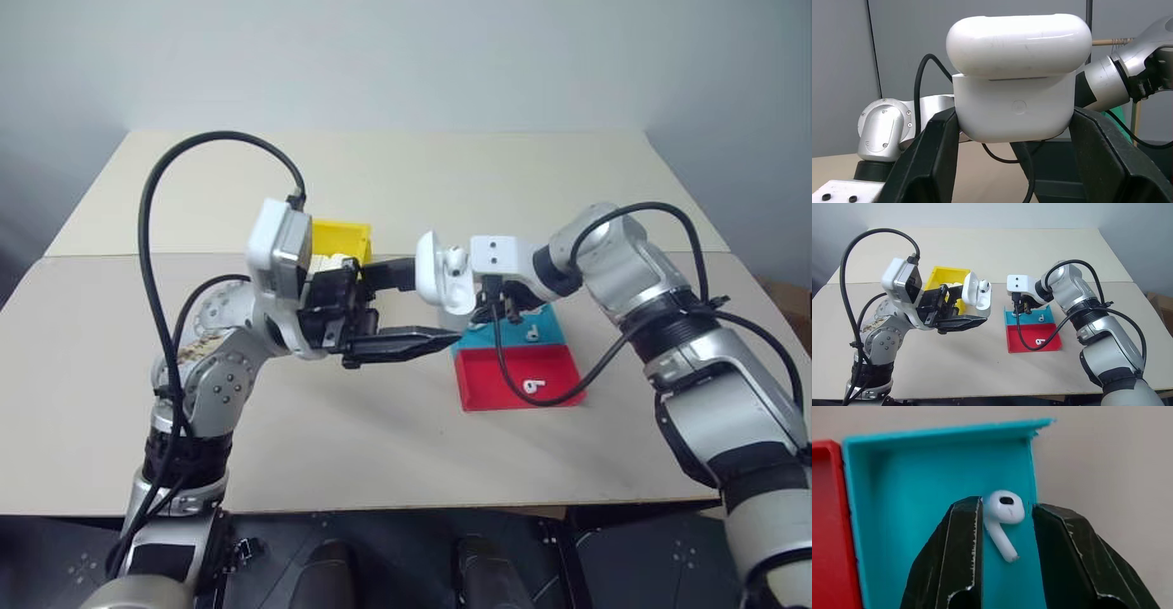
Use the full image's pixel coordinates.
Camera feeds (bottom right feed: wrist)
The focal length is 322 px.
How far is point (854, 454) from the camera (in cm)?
12.5
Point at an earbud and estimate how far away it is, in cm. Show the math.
Pixel: (1002, 509)
Edge pixels: (1002, 557), (1004, 489)
Span in the image = √((1004 − 1002)² + (557 − 489)²) = 68 px
Actual span ≈ 3.2 cm
Distance = focal length × actual span / span in the image = 322 × 3.2 / 68 = 15.2 cm
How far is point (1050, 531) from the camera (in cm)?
8.3
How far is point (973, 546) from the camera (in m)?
0.070
